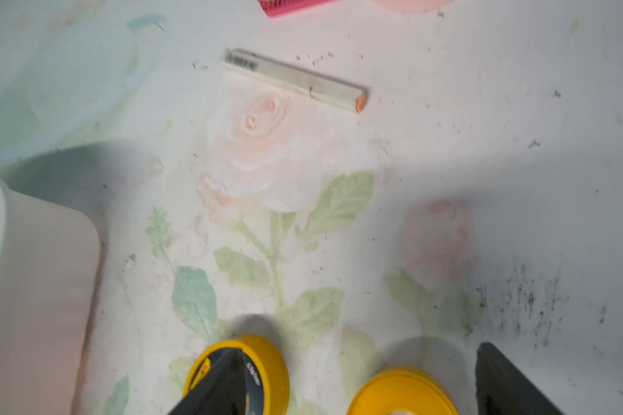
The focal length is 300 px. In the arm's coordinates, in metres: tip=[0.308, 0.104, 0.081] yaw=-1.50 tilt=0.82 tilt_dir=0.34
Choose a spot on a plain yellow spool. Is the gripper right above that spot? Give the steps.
Plain yellow spool: at (406, 405)
Spot straight below the gripper: (390, 331)
Offset right in the image ≈ 0.008 m
Offset up in the image ≈ -0.028 m
Image right, in the arm's axes = (cos(yaw), sin(yaw)) = (cos(-1.50), sin(-1.50)) = (0.071, -0.997)
Image up, in the arm's axes = (-sin(yaw), cos(yaw)) = (0.997, 0.071)
Move = offset right × image right + offset up × image up = 0.008 × (0.071, -0.997) + (-0.028) × (0.997, 0.071) = (-0.027, -0.010) m
New position = tip + move = (0.308, 0.104) + (-0.027, -0.010) = (0.281, 0.094) m
Distance to move = √((-0.027)² + (-0.010)²) = 0.029 m
Lined up (within 0.02 m)? 0.029 ≥ 0.02, so no
